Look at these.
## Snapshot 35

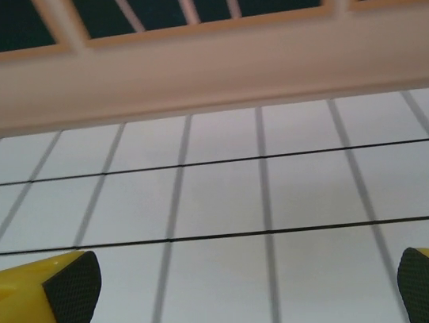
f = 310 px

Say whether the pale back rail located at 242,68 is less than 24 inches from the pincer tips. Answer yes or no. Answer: Yes
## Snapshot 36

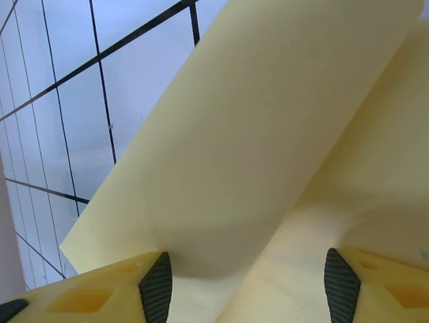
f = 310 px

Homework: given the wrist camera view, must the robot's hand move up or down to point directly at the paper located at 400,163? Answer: Up
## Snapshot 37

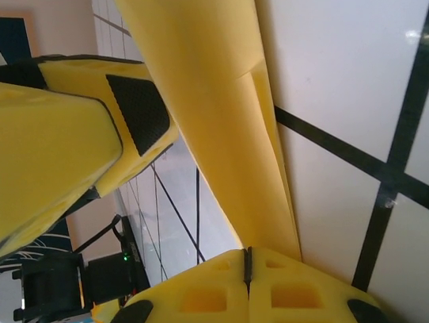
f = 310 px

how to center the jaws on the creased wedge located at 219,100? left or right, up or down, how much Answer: 0.3 inches left, then 1.8 inches up
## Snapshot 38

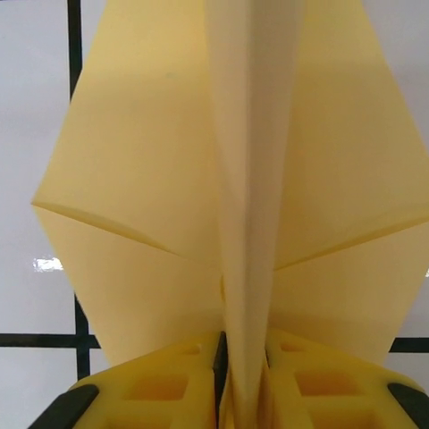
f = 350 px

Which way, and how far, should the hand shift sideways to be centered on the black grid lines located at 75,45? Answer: 1.8 inches left
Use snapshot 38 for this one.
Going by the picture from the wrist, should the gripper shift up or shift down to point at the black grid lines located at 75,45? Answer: Up
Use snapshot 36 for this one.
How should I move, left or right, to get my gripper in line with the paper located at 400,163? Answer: Right
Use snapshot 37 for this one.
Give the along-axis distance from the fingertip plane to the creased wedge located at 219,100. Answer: 0.6 inches
